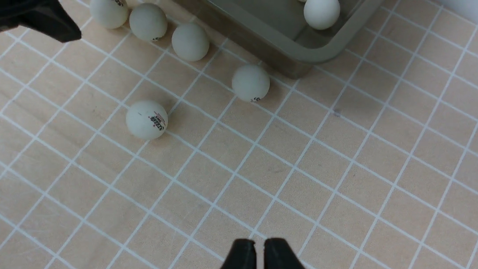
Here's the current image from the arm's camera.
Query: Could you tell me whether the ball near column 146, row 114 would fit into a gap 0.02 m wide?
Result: Nope.
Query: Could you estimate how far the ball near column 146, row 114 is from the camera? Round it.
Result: 15 in.
